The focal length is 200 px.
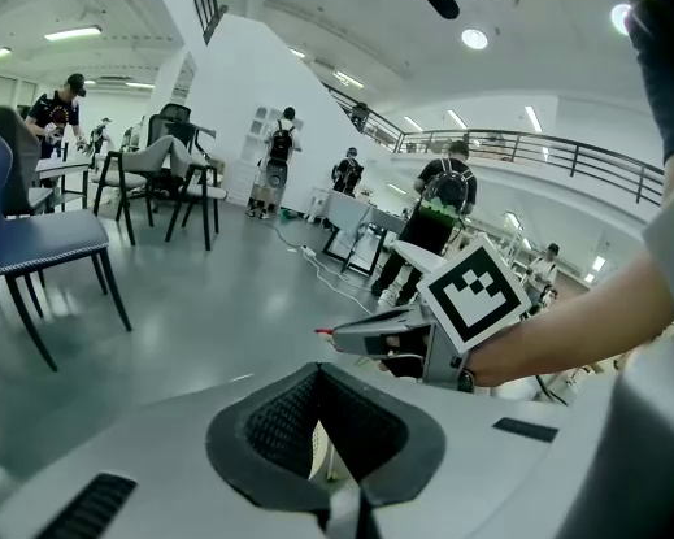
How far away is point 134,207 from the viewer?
148.7 cm

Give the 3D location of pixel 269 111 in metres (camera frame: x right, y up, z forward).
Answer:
(-1.235, 3.082, 3.048)

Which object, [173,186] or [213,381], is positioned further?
[173,186]

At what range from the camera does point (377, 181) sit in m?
6.82

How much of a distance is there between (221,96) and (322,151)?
2367 mm

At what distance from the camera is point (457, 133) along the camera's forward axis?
15.820 feet

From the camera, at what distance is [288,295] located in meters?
1.38

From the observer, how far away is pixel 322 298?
154.0 cm

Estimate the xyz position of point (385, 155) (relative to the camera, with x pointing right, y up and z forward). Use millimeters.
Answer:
(1748, 3987, 6318)

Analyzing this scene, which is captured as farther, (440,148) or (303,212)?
(440,148)

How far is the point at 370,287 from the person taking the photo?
215.2 centimetres

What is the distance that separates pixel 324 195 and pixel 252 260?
306.2 cm

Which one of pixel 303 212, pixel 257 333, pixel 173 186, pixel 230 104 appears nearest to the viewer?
pixel 257 333

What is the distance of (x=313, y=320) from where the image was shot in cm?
123.5

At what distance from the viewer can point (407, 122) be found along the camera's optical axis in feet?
24.95

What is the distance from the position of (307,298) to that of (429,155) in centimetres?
585.5

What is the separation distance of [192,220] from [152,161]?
104.0cm

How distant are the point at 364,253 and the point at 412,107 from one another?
7881mm

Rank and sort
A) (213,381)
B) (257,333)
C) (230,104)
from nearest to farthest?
(213,381) → (257,333) → (230,104)

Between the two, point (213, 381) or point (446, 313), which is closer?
point (446, 313)

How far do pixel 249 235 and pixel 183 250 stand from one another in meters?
0.89

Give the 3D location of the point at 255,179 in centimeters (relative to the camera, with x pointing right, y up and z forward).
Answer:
(-148.4, 166.7, 325.2)

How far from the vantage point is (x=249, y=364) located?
75.5 cm
